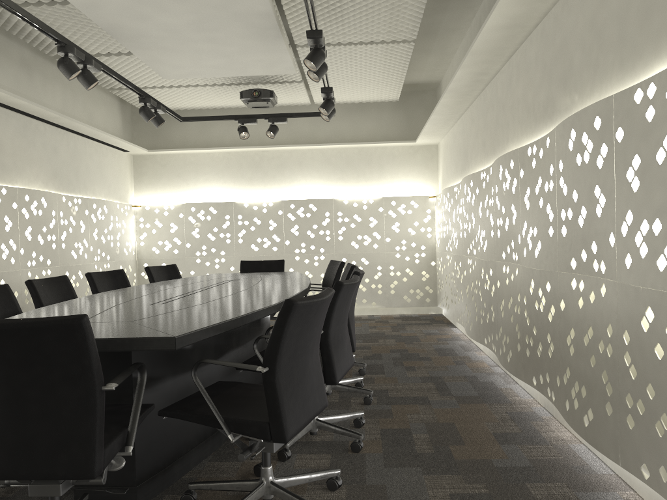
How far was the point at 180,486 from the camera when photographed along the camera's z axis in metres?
2.22

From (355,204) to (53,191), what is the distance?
329 centimetres

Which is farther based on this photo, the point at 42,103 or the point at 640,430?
the point at 42,103

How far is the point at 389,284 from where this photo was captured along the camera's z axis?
22.3ft

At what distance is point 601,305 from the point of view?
2.18m

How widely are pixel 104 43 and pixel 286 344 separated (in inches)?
144

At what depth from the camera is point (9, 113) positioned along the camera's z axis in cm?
457

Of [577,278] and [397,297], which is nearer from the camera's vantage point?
[577,278]

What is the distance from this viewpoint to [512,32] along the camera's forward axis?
10.2 ft

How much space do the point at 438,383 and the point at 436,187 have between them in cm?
366

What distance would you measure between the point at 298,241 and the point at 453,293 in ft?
6.87

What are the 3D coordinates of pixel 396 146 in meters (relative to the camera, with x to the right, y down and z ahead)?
(0.75, -1.24, 6.90)

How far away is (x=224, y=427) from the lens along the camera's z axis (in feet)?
5.89

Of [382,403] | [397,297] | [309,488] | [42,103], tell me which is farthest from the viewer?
[397,297]

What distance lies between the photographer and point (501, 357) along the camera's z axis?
367cm

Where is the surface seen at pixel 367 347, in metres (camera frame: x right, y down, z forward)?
(0.29, 0.83, 4.93)

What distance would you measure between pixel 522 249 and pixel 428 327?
2.87 metres

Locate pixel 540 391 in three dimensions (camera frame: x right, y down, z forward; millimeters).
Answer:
(1072, 732, 2984)

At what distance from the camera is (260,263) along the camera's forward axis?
5397 mm

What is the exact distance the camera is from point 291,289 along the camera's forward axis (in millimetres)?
3257

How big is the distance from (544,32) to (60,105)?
14.3 ft

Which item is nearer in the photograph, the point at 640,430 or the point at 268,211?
the point at 640,430

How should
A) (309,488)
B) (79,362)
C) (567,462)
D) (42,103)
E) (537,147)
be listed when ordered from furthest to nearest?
(42,103) → (537,147) → (567,462) → (309,488) → (79,362)
